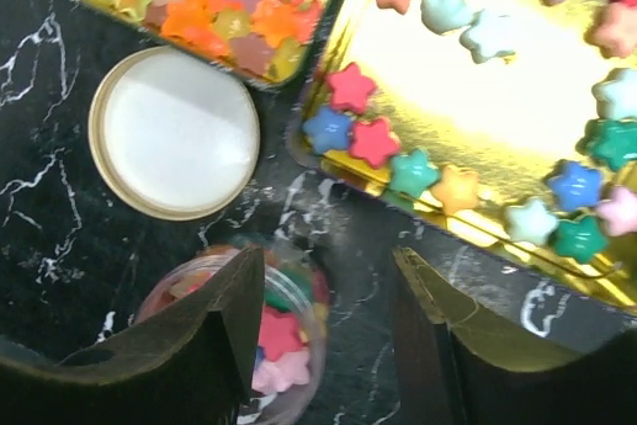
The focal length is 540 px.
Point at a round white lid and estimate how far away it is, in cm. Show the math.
Pixel: (173, 122)
Endpoints: (96, 98), (250, 175)
Size in the image = sqrt((250 - 96)^2 + (175 - 98)^2) = 172 px
Real size ≈ 8.6 cm
Depth = focal length * real size / size in the image = 540 * 8.6 / 172 = 27.0 cm
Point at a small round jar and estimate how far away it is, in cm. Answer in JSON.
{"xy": [297, 288], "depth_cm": 22.8}
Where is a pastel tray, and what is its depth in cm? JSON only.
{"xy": [495, 116], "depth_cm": 25.6}
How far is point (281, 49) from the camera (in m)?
0.248
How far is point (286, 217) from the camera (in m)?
0.275
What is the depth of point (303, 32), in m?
0.246
